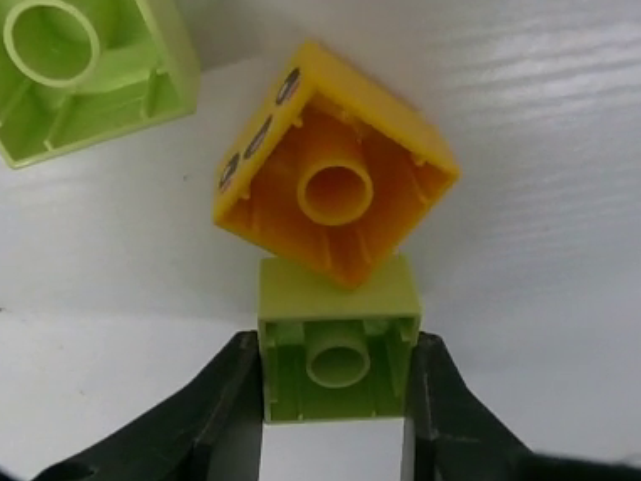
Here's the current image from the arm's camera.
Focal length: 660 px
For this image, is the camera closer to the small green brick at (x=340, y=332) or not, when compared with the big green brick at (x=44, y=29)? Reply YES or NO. NO.
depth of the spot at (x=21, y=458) 0.178m.
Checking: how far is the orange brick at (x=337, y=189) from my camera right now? 0.121m.
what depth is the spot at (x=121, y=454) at 0.082m.
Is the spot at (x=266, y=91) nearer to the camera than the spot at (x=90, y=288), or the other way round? The spot at (x=266, y=91).
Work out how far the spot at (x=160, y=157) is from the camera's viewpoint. 0.131m.
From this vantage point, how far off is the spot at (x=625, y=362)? 0.179m.
